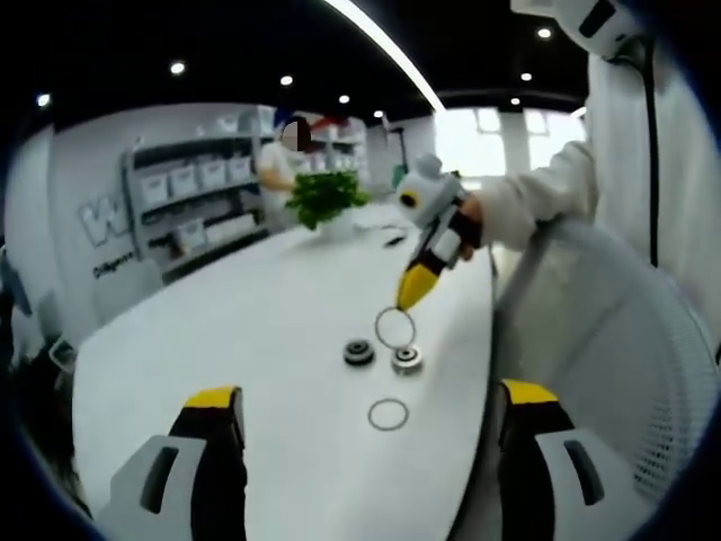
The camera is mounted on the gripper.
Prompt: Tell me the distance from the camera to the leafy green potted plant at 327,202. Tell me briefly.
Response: Roughly 35.1 inches.

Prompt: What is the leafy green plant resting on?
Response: The leafy green plant is on the long white table.

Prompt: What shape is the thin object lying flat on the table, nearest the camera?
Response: It is a thin round ring.

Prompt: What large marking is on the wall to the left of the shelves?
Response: There is a large grey letter W on the wall.

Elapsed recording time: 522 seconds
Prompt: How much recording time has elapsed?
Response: The elapsed recording time is 522 seconds.

